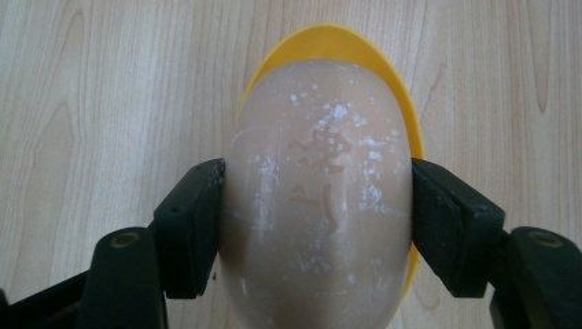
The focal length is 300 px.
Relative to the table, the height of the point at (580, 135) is zero centimetres.
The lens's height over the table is seventeen centimetres.
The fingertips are six centimetres off the table.
